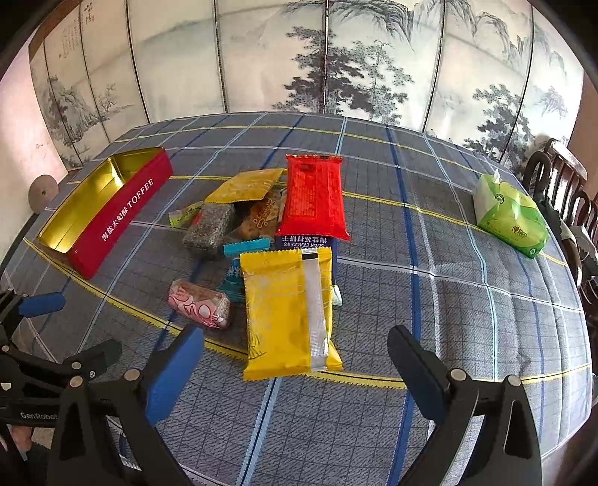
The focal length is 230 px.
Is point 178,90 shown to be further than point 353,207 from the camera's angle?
Yes

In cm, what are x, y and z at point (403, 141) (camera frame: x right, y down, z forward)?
(23.9, -25.6, 41.5)

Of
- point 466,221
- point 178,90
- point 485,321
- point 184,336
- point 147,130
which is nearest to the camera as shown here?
point 184,336

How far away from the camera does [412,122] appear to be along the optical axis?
0.829 m

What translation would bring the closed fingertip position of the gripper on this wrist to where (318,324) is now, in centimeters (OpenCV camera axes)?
(1.6, 1.0, 2.7)

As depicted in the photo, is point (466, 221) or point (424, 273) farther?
point (466, 221)

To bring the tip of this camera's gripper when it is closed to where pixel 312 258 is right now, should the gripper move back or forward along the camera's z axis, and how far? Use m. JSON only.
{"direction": "forward", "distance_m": 0.049}

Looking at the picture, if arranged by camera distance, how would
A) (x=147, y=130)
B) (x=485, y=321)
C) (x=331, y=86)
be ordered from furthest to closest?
(x=331, y=86) → (x=147, y=130) → (x=485, y=321)

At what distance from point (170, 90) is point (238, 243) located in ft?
3.973

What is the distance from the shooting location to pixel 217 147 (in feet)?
1.248

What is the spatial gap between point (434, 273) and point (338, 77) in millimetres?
919

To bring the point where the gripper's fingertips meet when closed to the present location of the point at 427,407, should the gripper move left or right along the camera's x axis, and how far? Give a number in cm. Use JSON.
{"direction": "right", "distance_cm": 4.7}

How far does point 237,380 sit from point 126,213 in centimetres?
25.9

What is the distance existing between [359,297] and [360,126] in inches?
17.21

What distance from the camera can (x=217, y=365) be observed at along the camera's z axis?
156mm

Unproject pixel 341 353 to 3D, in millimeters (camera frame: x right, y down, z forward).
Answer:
(36, 73, 164)

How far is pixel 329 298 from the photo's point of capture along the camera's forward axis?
0.165 m

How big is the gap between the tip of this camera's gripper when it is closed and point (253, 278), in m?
0.057

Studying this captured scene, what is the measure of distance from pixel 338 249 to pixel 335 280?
37mm

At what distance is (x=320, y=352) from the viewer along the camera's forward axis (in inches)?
5.87

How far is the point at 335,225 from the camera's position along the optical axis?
19.3 centimetres

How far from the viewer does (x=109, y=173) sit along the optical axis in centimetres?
32.8

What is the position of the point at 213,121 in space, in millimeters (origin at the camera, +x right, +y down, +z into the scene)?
(-209, -355, 494)

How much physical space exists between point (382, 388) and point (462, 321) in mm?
103

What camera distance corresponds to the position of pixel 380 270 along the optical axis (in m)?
0.210

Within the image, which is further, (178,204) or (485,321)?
(178,204)

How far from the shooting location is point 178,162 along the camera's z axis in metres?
0.355
